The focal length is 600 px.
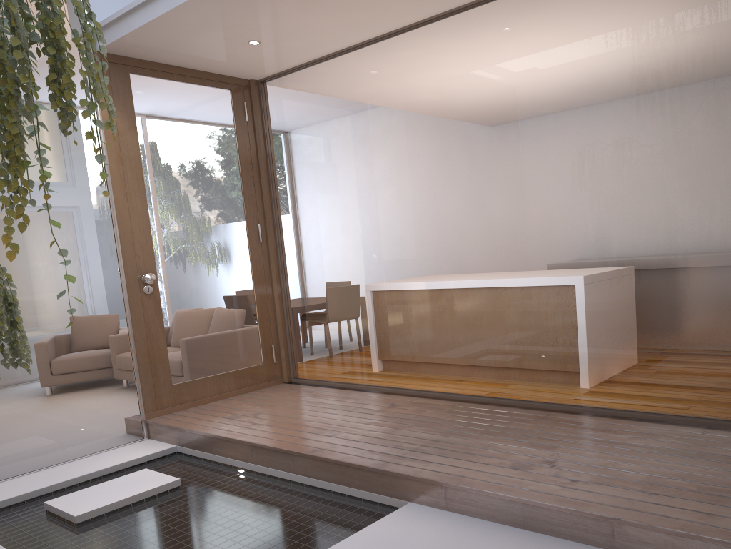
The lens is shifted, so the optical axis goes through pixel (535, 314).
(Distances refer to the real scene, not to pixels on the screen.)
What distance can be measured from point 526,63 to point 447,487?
2361 mm

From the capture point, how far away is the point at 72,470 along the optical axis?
12.0ft

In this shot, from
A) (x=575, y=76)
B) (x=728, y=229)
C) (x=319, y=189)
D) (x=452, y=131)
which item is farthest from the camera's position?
(x=319, y=189)

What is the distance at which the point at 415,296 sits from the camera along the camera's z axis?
4175 mm

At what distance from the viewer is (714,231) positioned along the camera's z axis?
299 cm

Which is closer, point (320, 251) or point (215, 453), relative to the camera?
point (215, 453)

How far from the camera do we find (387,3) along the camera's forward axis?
11.5 ft

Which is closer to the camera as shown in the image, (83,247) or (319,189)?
(83,247)

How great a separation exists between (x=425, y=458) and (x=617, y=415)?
1115mm

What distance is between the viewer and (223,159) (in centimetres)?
461

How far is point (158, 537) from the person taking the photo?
2.75 metres

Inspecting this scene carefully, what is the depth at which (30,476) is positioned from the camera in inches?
142

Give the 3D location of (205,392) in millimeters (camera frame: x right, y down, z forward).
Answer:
(-2467, 578, 4518)

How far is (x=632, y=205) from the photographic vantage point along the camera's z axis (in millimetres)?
3206

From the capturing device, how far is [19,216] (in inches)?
54.6

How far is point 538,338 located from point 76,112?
2531 millimetres

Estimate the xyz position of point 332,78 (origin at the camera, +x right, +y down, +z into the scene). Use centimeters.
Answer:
(-149, -171, 433)

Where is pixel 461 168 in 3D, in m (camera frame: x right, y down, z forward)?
(-0.48, -0.93, 3.80)

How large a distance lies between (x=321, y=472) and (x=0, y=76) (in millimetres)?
2182

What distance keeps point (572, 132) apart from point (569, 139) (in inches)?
1.6

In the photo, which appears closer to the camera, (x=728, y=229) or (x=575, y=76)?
(x=728, y=229)

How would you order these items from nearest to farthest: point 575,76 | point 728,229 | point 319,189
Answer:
point 728,229, point 575,76, point 319,189

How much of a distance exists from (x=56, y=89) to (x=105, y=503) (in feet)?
8.16
